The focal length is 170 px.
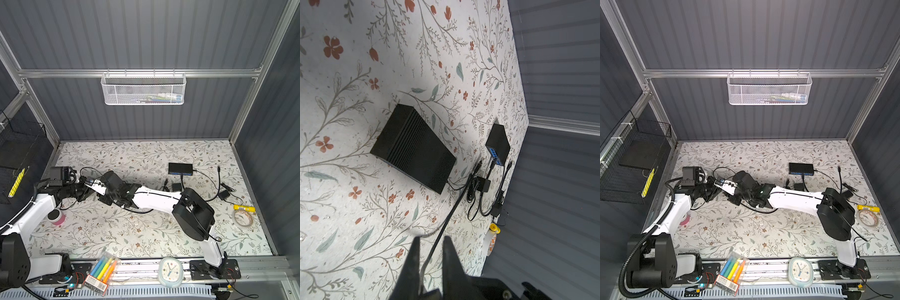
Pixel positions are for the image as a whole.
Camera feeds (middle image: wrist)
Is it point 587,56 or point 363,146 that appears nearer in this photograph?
point 363,146

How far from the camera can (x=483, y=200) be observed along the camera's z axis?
56.2cm

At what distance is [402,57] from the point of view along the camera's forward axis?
19.5 centimetres

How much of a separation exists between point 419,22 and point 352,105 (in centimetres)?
13.1

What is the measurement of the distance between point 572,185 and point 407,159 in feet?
2.620

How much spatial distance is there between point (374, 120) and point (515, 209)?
801mm

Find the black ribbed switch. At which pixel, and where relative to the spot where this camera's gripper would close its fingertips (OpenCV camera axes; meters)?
(414, 148), offset (-0.034, -0.053, 0.116)

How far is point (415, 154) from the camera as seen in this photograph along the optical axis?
0.213 metres

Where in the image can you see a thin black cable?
(453, 205)

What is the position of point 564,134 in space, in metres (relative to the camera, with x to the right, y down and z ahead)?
(0.514, -0.064, 0.835)

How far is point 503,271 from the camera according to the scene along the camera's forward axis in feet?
2.531

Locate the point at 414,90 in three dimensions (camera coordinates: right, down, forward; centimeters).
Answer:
(-4.9, -7.4, 22.1)

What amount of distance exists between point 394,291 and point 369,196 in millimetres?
160

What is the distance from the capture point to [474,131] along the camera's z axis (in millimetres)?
397

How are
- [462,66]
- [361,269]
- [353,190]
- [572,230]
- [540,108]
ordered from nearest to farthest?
[353,190] < [361,269] < [462,66] < [572,230] < [540,108]

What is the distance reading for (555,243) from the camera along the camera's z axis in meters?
0.727

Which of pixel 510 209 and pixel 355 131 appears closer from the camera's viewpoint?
pixel 355 131

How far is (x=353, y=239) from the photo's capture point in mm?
192

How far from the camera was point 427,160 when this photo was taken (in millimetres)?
237
